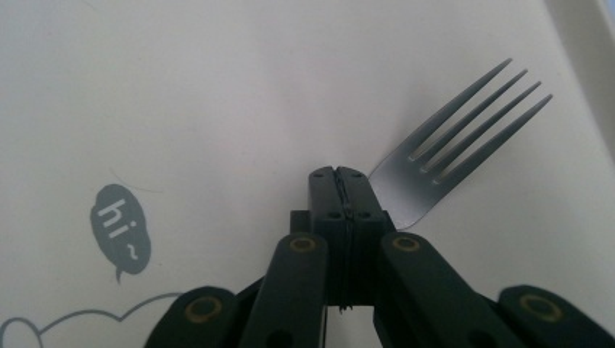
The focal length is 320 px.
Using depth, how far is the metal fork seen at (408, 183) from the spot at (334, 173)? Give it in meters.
about 0.027 m

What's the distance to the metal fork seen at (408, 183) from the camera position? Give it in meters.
about 0.114 m

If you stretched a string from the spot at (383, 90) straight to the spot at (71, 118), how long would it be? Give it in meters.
about 0.115 m

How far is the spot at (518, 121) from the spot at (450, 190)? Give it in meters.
about 0.036 m

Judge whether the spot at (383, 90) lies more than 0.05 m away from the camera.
yes

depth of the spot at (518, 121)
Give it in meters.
about 0.115 m

